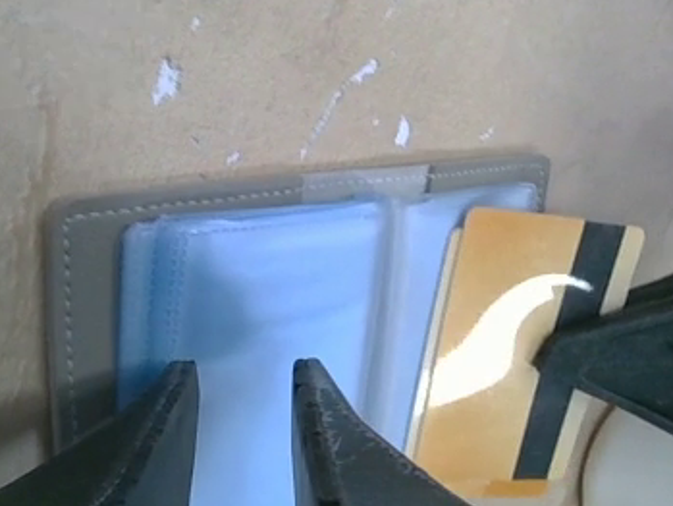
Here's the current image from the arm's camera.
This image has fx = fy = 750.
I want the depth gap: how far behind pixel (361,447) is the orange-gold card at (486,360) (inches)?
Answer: 5.0
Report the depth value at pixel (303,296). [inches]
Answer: 6.6
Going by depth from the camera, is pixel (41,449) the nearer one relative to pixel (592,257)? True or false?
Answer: true
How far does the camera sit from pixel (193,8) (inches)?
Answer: 5.5
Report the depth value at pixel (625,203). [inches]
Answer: 11.6
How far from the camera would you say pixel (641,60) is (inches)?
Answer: 10.7
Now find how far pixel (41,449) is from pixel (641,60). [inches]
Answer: 9.3
